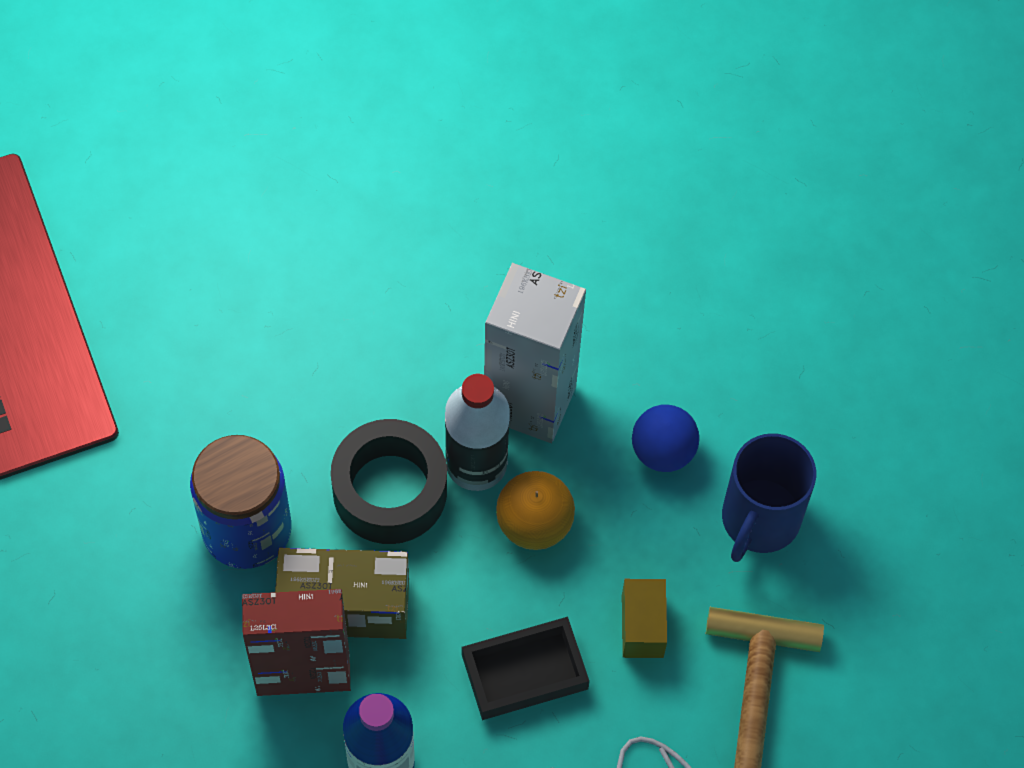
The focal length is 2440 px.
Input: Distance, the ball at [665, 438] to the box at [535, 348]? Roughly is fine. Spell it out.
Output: nineteen centimetres
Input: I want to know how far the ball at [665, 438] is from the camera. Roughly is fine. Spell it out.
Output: two hundred thirty-seven centimetres
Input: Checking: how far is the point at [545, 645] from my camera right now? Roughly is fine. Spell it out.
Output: two hundred thirty-four centimetres
